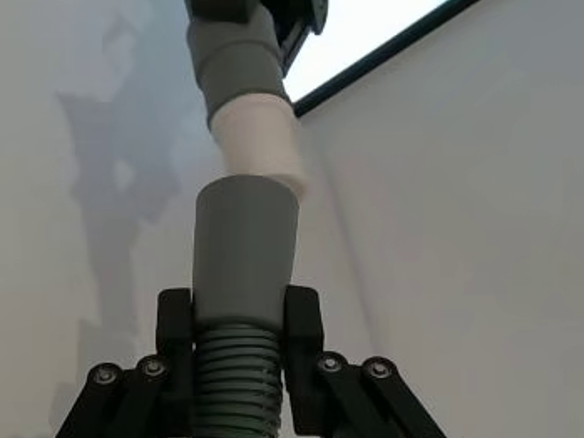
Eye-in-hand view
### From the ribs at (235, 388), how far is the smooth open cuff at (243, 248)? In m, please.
0.04

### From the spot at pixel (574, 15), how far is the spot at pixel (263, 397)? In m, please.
0.89

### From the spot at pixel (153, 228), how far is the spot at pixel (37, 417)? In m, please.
0.15

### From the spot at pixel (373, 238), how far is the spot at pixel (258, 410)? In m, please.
0.78

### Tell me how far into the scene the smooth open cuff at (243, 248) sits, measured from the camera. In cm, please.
17

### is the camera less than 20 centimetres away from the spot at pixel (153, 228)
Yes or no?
no

